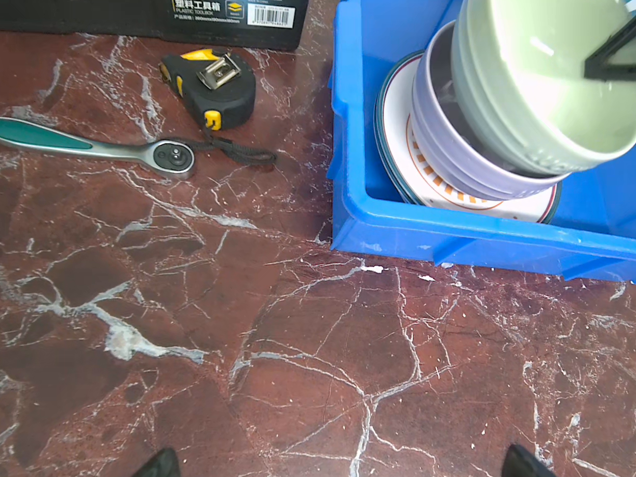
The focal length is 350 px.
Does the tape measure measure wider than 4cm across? Yes
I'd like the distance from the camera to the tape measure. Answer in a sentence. The range from the camera to the tape measure is 29.0cm.
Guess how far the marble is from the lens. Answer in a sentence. Seen from the camera, the marble lies at a depth of 24.4cm.
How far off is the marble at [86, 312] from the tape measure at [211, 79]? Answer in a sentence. The distance separating the tape measure at [211, 79] and the marble at [86, 312] is roughly 19.5cm.
